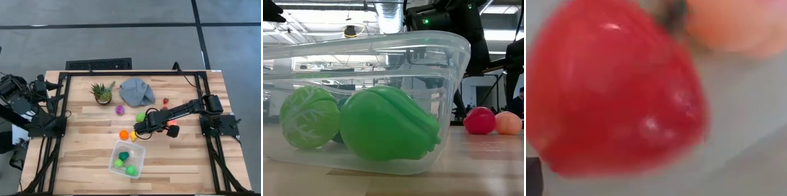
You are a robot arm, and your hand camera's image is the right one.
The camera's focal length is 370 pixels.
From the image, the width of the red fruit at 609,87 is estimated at 6.0 centimetres.
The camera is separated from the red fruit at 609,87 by 10.7 centimetres.
